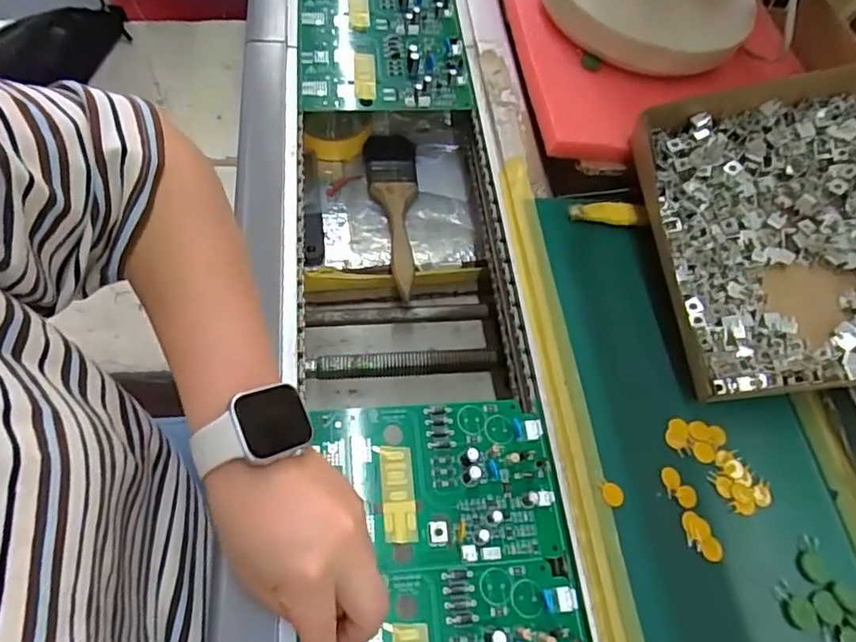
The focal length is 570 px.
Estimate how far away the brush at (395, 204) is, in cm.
54.7
